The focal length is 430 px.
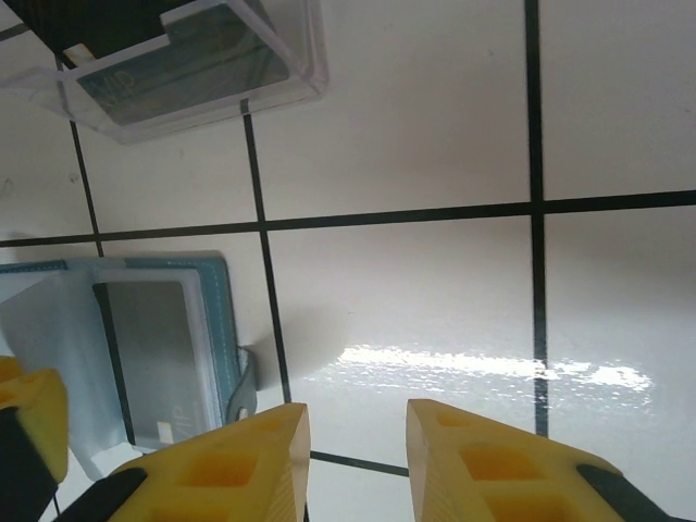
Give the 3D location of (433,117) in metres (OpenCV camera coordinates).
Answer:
(0.027, -0.046, 0.135)

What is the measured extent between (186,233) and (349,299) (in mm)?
80

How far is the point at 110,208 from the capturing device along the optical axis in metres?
0.20

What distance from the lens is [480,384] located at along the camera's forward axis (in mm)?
148

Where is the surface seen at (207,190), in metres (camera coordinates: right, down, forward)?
(-0.058, -0.031, 0.177)

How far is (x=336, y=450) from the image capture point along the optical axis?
180 millimetres

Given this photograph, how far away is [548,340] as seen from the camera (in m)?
0.14

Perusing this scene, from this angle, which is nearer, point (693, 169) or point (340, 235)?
point (693, 169)

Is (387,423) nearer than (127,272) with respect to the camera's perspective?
Yes

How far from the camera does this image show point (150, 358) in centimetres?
19.9

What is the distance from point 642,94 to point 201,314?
170mm

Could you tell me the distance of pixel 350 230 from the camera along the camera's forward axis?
0.508 feet

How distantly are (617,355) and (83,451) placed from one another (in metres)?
0.24

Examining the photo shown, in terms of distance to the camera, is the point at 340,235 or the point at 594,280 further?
the point at 340,235

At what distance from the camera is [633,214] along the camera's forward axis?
0.390ft

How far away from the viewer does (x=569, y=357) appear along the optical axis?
134 mm

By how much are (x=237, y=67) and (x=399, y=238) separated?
0.08 meters
